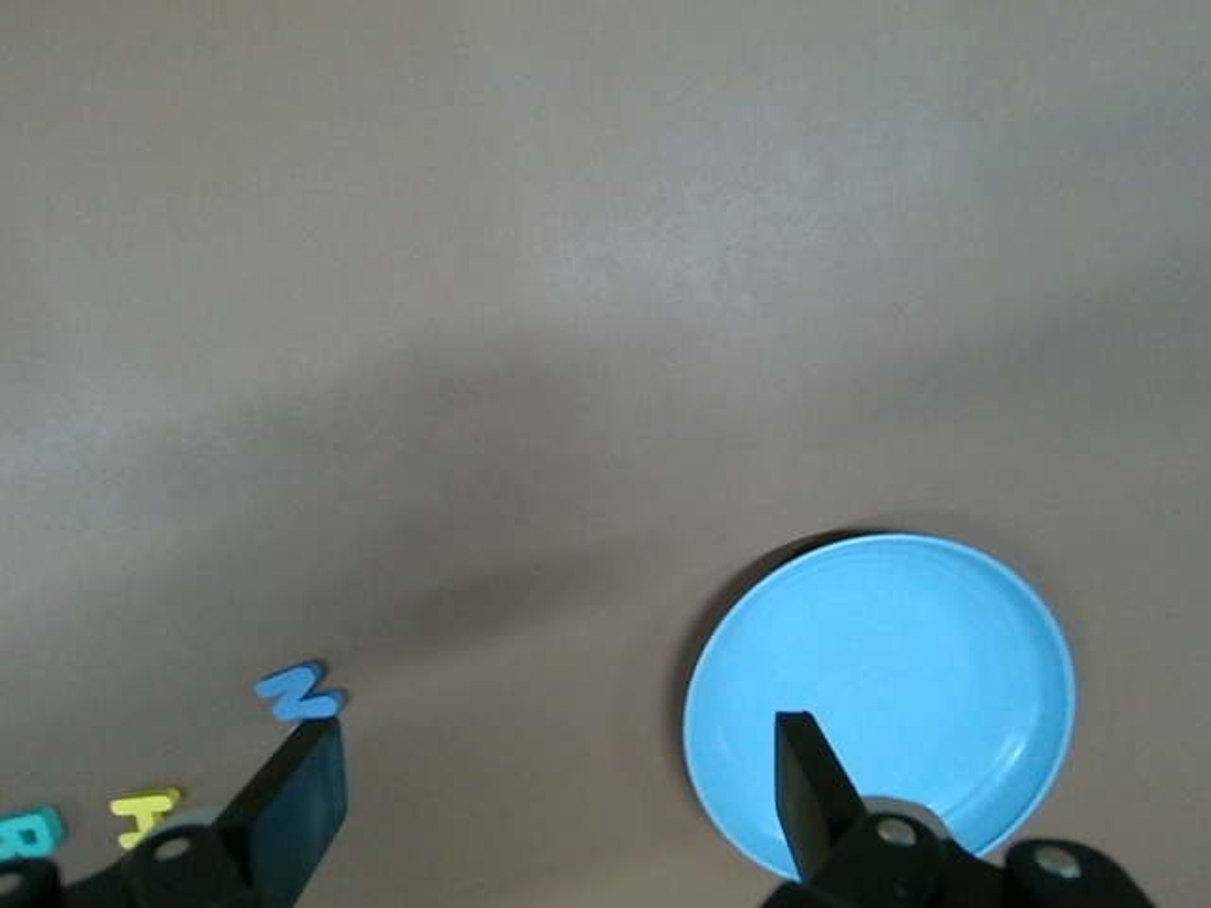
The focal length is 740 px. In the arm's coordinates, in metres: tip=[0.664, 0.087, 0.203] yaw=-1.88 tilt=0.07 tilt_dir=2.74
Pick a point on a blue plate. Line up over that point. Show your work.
Blue plate: at (928, 661)
Going straight down, the gripper lands at: (586, 501)
Error right in the picture ≈ 0.179 m
Error up in the picture ≈ -0.089 m
Picture right, in the arm's axes = (cos(yaw), sin(yaw)) = (cos(-1.88), sin(-1.88)) = (-0.304, -0.953)
Picture up, in the arm's axes = (-sin(yaw), cos(yaw)) = (0.953, -0.304)
Move = error right × picture right + error up × picture up = 0.179 × (-0.304, -0.953) + (-0.089) × (0.953, -0.304) = (-0.139, -0.144) m
Target = tip + move = (0.664, 0.087) + (-0.139, -0.144) = (0.525, -0.057) m
Distance to move = √((-0.139)² + (-0.144)²) = 0.200 m
Lined up before moving (within 0.02 m)? 0.200 ≥ 0.02, so no
